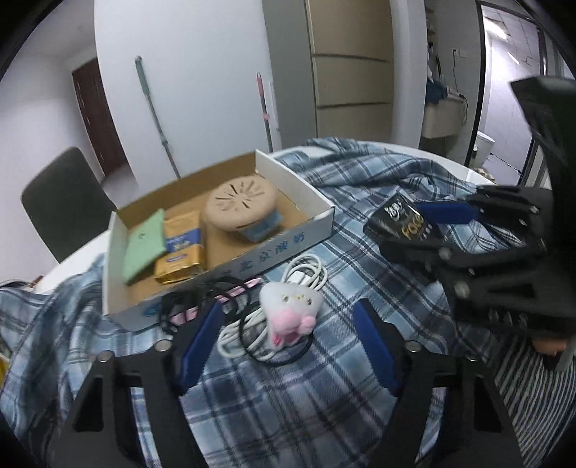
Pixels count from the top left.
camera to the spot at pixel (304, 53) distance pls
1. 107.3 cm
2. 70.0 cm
2. 70.0 cm
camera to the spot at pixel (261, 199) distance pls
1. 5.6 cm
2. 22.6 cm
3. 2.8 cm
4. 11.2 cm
2. 22.6 cm
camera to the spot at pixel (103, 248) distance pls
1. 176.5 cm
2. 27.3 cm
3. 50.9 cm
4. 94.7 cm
2. 27.3 cm
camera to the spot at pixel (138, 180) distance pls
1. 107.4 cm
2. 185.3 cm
1. 107.4 cm
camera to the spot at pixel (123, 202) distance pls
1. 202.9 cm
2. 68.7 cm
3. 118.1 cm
1. 202.9 cm
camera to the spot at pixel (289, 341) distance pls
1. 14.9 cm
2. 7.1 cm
1. 14.9 cm
